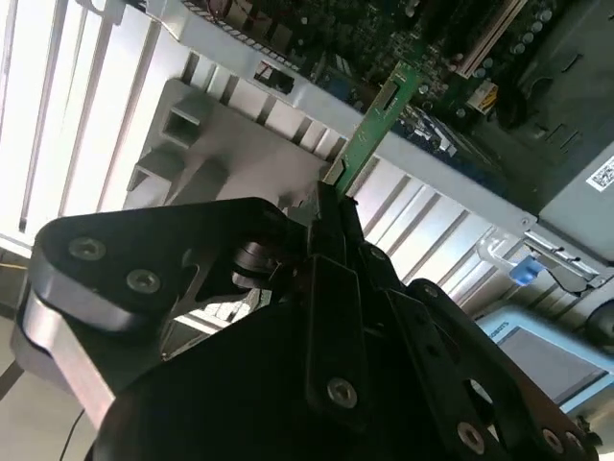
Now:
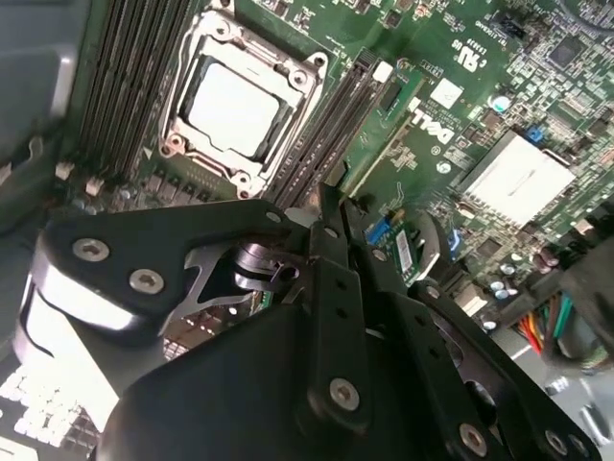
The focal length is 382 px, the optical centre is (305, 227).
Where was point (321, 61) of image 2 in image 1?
out of view
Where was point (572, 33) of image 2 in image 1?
out of view
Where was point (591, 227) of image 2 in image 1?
out of view
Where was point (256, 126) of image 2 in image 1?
out of view
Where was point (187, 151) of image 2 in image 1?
out of view
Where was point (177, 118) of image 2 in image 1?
out of view
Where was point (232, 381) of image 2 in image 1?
on the gripper
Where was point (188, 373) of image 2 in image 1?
on the gripper
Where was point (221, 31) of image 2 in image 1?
out of view
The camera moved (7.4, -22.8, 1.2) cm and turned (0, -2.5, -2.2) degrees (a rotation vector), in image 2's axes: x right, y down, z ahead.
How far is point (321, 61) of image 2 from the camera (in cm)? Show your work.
Match in image 1: out of view, so can't triangulate
Depth by eye ≈ 20.3 cm
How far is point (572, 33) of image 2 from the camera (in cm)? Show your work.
Match in image 1: out of view, so can't triangulate
Depth by eye ≈ 18.3 cm
